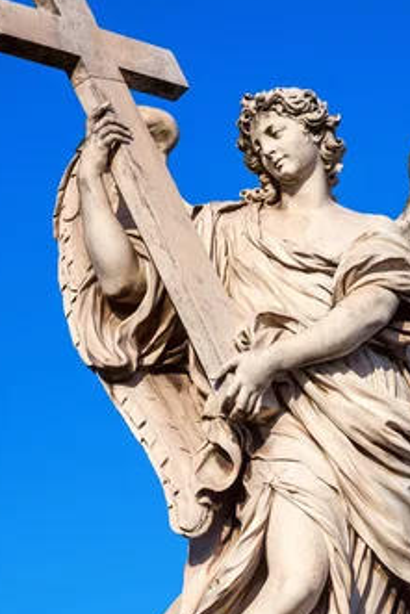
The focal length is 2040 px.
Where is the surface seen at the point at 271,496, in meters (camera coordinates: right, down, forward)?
(0.26, 0.73, 7.87)

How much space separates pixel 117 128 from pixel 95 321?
808 millimetres

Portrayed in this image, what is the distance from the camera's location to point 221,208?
875 centimetres

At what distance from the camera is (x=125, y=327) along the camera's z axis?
27.9ft

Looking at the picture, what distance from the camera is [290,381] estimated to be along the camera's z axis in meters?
8.08

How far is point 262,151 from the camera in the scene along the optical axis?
8587 mm

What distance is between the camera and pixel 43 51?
28.3ft

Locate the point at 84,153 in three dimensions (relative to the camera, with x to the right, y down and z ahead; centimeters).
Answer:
(-50, -64, 853)

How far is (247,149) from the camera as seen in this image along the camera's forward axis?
8.68m

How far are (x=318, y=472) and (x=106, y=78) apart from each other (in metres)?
1.99

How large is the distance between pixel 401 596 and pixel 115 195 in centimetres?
205

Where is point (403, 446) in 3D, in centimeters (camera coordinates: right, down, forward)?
(78, 55, 800)

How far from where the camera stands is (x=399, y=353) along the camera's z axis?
27.6 feet

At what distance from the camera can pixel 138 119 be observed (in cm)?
869

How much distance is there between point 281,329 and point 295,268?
1.13 feet

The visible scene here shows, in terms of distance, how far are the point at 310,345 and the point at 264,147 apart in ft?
3.41

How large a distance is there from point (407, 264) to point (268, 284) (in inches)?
22.8

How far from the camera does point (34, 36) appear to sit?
856cm
